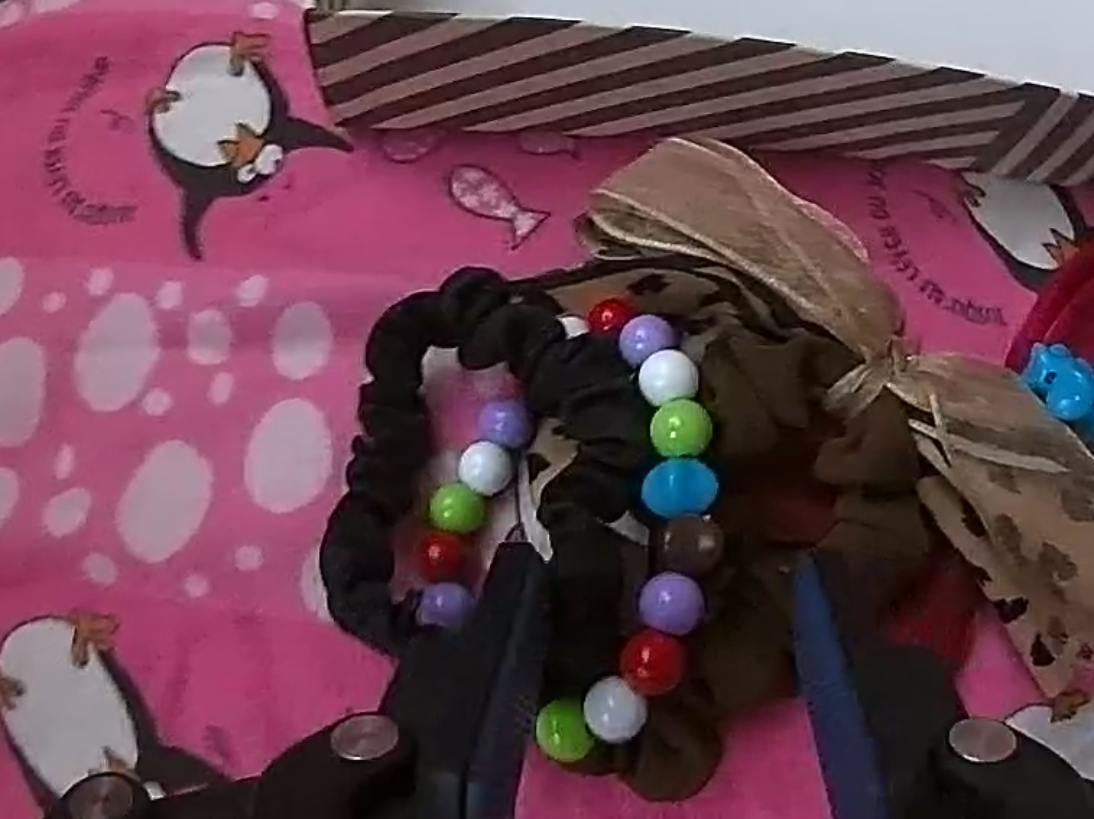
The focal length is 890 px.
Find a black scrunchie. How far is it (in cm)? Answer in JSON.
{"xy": [577, 387], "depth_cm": 14.0}
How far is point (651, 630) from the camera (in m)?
0.12
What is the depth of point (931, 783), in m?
0.07
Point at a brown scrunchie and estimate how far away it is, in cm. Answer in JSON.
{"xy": [802, 478], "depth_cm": 14.7}
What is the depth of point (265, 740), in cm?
13.4
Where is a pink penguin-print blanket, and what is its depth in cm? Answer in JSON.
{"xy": [31, 465], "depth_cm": 14.0}
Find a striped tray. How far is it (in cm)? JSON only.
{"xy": [385, 68], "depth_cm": 16.0}
